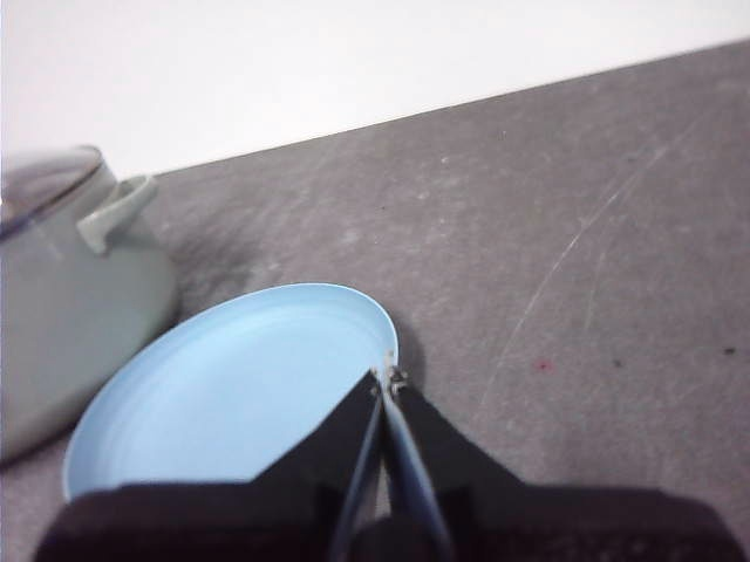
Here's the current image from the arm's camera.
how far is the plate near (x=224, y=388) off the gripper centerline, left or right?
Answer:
left: 10.2 centimeters
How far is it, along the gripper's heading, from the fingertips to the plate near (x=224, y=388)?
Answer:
~17.7 centimeters
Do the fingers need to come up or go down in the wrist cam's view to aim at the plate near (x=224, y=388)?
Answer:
down
